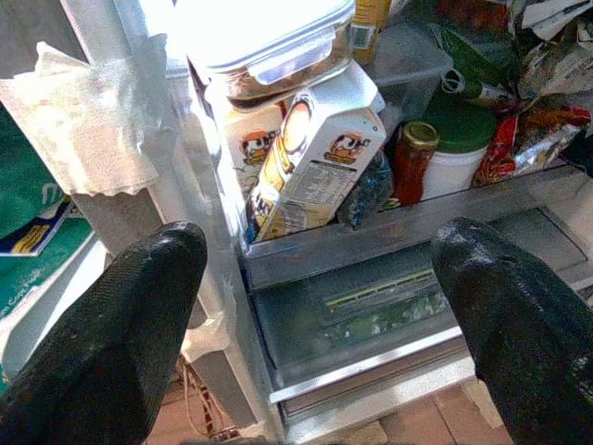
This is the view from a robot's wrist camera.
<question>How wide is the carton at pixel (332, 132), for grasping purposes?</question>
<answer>In reality, the carton at pixel (332, 132) is 90 mm wide.</answer>
